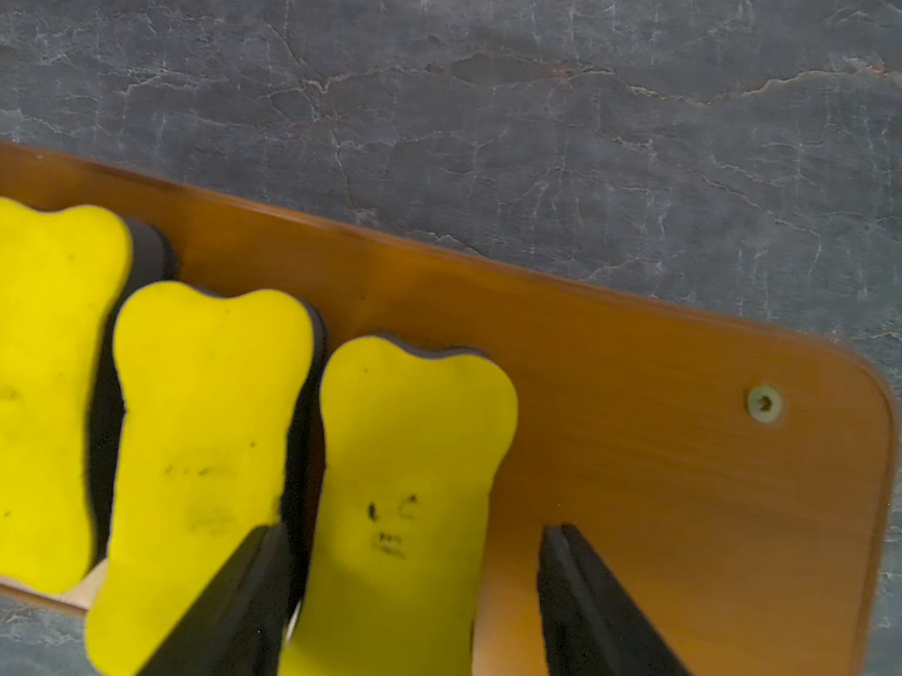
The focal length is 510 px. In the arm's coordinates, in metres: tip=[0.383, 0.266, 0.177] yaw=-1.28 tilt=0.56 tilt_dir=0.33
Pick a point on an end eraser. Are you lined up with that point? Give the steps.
End eraser: at (411, 425)
Spot straight below the gripper: (411, 560)
Gap right in the picture ≈ 0.001 m
Gap up in the picture ≈ 0.023 m
Picture right, in the arm's axes = (cos(yaw), sin(yaw)) = (cos(-1.28), sin(-1.28)) = (0.287, -0.958)
Picture up, in the arm's axes = (-sin(yaw), cos(yaw)) = (0.958, 0.287)
Move = gap right × picture right + gap up × picture up = 0.001 × (0.287, -0.958) + 0.023 × (0.958, 0.287) = (0.022, 0.006) m
Target = tip + move = (0.383, 0.266) + (0.022, 0.006) = (0.405, 0.272) m
Distance to move = √(0.022² + 0.006²) = 0.023 m
Lined up (within 0.02 m)? 0.023 ≥ 0.02, so no
